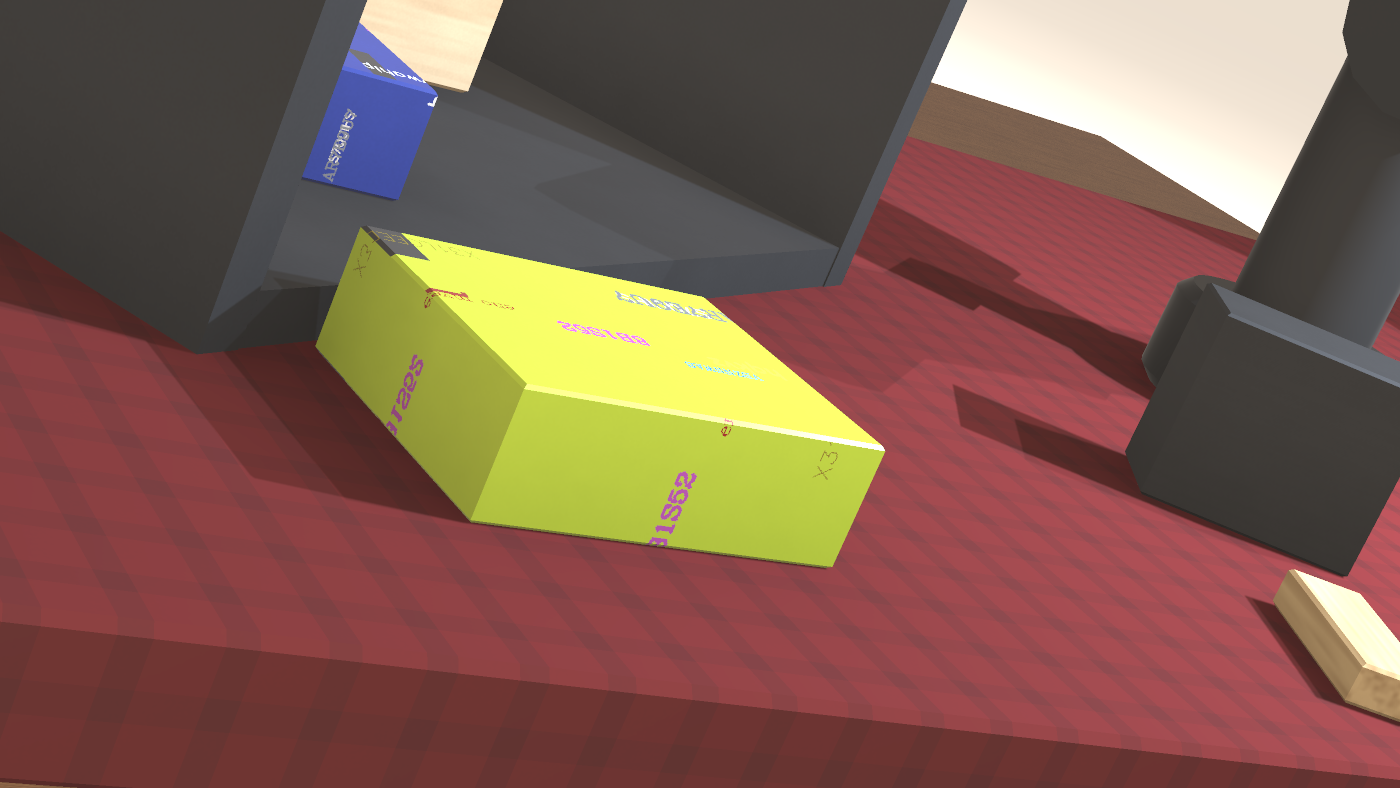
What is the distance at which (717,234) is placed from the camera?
68.5 centimetres

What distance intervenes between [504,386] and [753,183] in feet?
1.016

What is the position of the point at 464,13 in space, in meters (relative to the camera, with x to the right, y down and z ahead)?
(-0.069, -0.111, 0.709)

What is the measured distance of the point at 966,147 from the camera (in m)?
5.667

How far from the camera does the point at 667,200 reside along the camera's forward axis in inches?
27.53

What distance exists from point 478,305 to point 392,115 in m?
0.112

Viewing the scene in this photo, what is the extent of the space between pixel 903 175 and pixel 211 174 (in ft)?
1.750

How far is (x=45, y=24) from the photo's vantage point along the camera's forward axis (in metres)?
0.483

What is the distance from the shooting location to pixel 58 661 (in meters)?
0.356

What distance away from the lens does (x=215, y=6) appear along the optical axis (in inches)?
18.25

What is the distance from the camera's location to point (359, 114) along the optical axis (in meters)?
0.566

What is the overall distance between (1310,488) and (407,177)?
10.05 inches

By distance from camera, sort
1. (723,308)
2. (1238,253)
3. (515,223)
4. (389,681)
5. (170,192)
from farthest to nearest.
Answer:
(1238,253) > (723,308) > (515,223) > (170,192) > (389,681)

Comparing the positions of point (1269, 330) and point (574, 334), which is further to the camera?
point (1269, 330)

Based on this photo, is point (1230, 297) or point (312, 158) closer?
point (312, 158)

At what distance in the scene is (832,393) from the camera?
0.629m

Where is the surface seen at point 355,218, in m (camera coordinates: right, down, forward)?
(-0.079, -0.040, 0.555)
